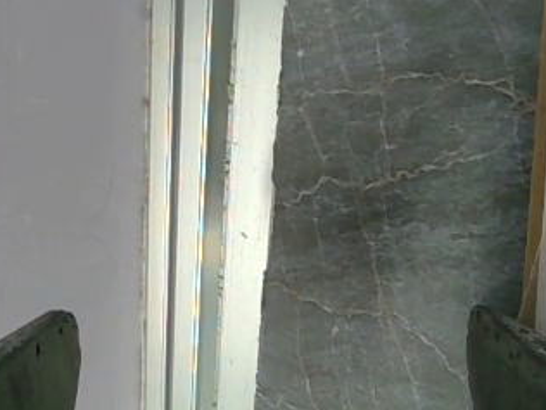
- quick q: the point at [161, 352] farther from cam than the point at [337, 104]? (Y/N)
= Y
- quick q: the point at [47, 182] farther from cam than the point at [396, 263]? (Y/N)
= Y
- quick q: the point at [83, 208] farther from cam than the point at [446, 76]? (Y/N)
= Y
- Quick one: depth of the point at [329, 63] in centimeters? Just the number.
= 15.9
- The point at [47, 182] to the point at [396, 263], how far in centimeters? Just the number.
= 12.2
